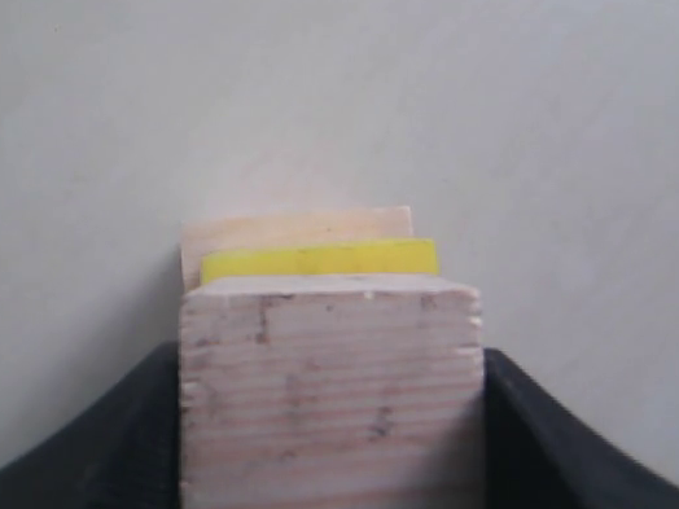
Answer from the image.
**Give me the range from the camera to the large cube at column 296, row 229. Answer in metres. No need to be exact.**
0.21

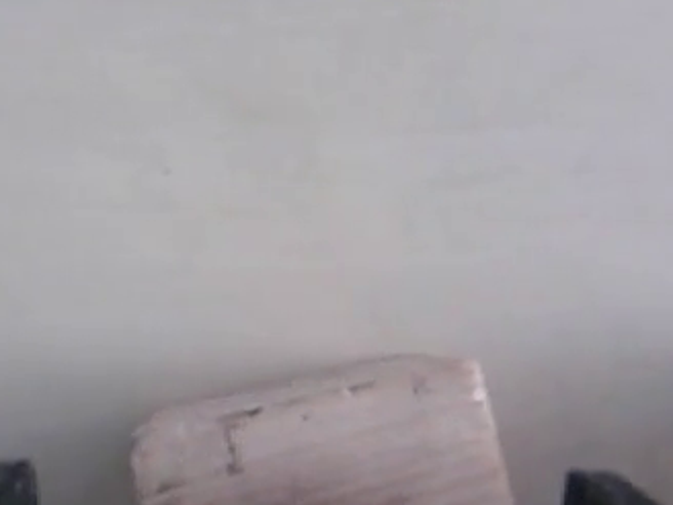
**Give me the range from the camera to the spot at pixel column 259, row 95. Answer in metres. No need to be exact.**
0.19

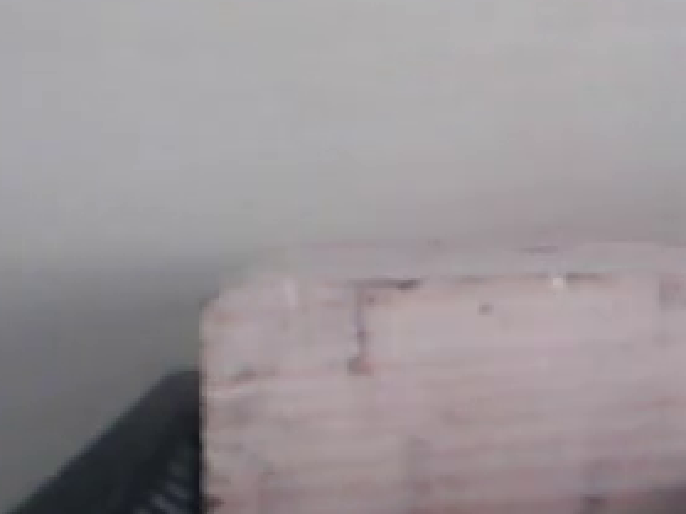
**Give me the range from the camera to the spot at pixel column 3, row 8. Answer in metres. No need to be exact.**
0.18

